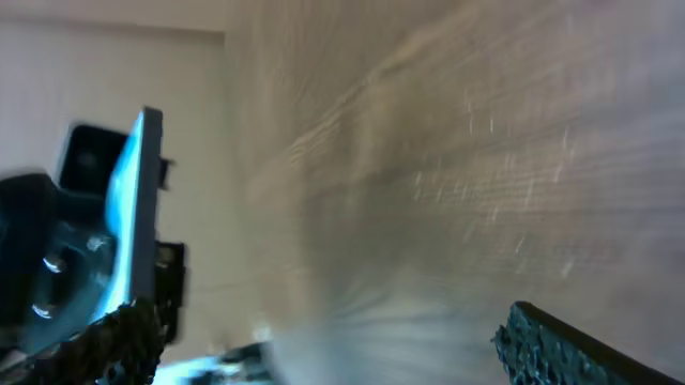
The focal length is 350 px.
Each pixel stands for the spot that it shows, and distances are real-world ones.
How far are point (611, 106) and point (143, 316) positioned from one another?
0.524 feet

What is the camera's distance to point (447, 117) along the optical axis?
0.193 metres

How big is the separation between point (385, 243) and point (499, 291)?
10.3 cm

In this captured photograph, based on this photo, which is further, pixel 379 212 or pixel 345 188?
pixel 345 188

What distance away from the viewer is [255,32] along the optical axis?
1.787 feet

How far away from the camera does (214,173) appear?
86.1cm

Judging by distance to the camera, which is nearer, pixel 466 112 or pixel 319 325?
pixel 466 112

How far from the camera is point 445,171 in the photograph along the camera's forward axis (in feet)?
0.654

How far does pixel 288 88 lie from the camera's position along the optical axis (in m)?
0.431

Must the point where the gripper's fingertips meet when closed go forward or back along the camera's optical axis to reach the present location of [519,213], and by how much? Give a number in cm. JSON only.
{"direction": "forward", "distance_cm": 6.4}

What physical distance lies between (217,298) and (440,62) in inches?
31.44

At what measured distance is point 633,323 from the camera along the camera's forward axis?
12.3 centimetres

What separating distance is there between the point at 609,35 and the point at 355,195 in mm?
207

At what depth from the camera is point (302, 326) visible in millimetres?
497

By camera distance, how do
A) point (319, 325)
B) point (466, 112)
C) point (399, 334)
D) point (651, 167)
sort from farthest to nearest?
point (319, 325)
point (399, 334)
point (466, 112)
point (651, 167)

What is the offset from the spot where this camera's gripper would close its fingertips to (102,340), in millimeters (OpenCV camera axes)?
(-48, -5, -25)

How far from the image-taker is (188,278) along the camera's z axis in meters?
0.811

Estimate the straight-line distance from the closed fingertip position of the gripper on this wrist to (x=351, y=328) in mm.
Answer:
270

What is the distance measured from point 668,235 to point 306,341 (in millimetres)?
453

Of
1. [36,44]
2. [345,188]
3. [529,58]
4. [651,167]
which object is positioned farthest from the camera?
[36,44]

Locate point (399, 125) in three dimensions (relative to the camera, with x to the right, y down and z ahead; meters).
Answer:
(0.041, -0.044, 0.234)

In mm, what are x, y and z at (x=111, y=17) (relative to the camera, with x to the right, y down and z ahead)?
(-504, -383, 762)

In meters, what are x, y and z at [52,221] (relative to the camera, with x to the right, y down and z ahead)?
(-0.142, 0.016, 0.170)

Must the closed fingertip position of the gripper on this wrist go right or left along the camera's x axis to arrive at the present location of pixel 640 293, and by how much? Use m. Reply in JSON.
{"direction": "right", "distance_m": 0.105}

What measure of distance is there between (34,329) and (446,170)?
21.5cm

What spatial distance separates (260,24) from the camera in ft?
1.680

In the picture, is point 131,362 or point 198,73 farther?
point 198,73
